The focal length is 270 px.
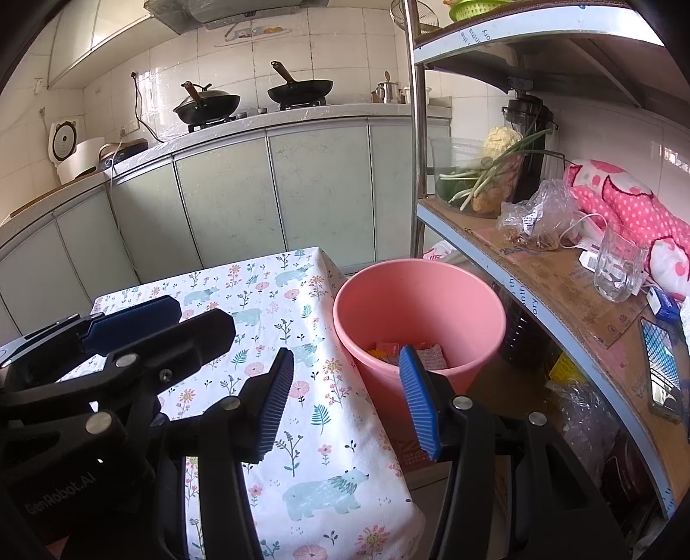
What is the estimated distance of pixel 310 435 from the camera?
7.93 inches

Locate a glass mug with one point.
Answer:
(616, 267)

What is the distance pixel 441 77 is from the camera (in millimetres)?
861

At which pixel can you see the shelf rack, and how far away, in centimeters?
[538, 275], 30.1 centimeters

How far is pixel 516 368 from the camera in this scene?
1.963 feet

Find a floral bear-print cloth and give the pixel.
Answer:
(258, 293)

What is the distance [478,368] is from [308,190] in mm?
925

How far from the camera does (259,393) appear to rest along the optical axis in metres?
0.082

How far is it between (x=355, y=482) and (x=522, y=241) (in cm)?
41.0

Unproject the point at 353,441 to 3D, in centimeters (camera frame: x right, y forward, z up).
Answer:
(0.6, 18.9, -12.7)

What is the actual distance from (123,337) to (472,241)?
0.475 metres

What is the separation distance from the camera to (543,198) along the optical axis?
0.296m

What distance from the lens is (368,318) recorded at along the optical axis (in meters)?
0.417

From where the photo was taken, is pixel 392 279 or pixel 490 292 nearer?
pixel 490 292

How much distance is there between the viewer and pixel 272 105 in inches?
47.09

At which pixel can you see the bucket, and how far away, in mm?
(413, 301), 433 mm

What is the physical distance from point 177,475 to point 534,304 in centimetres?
40.4

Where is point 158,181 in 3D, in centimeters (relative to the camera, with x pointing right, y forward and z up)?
(-74.9, 81.3, 41.4)

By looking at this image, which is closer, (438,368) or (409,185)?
(438,368)

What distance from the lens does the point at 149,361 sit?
0.204ft

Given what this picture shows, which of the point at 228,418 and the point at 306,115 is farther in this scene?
the point at 306,115
